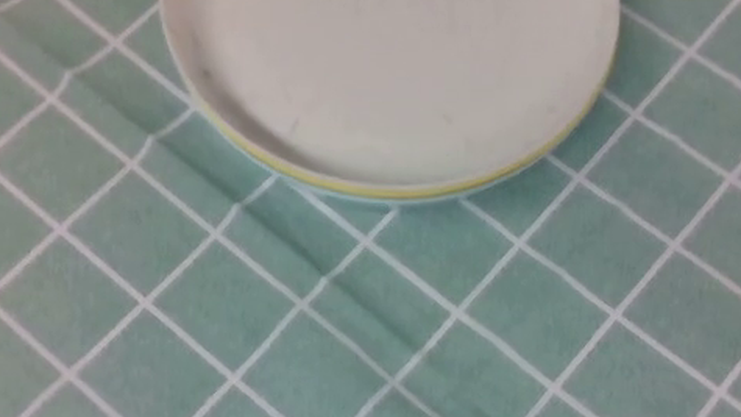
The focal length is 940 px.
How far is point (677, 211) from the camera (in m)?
0.403
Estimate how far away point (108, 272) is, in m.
0.387
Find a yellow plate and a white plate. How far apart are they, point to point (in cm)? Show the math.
Yellow plate: pixel (401, 186), depth ≈ 37.9 cm
White plate: pixel (393, 44), depth ≈ 42.6 cm
Gap in the image plane ≈ 7.0 cm
Depth gap = 42.6 - 37.9 = 4.7 cm
Straight-line distance = √(gap in the image plane² + depth gap²) = √(7.0² + 4.7²) = 8.4 cm
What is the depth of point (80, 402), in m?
0.366
